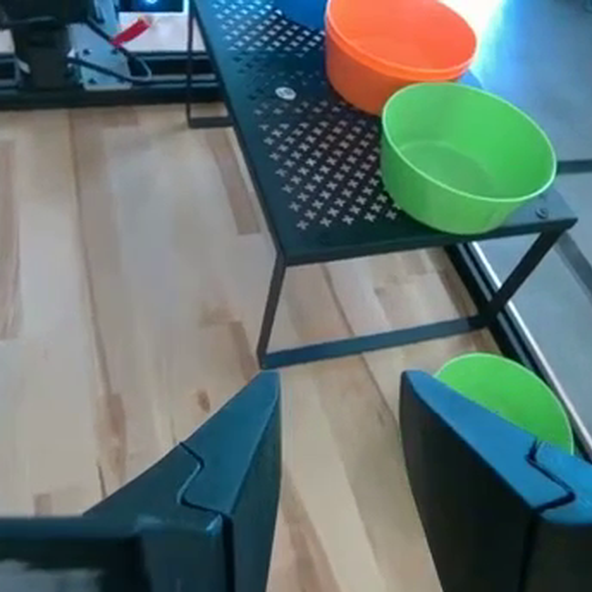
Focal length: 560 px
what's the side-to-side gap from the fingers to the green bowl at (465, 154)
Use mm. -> Right 113 millimeters
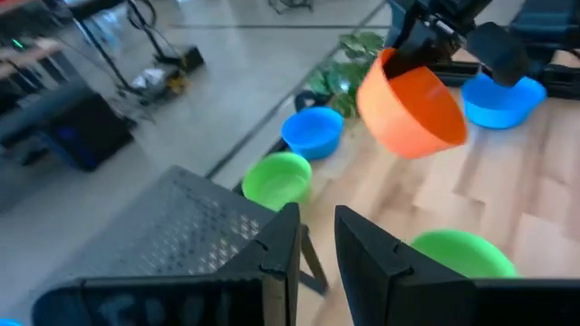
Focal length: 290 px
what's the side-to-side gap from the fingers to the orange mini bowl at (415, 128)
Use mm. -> Right 95 millimeters
